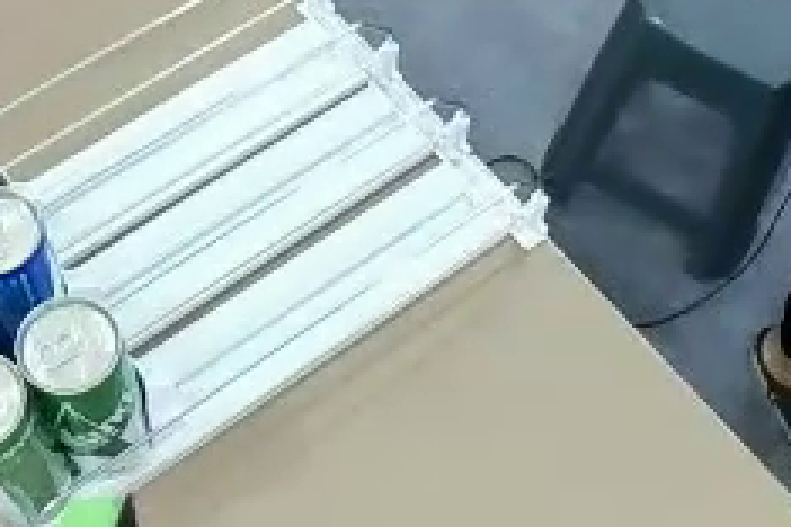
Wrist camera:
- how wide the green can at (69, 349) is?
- Around 4.8 cm
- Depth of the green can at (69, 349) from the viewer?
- Around 56.0 cm
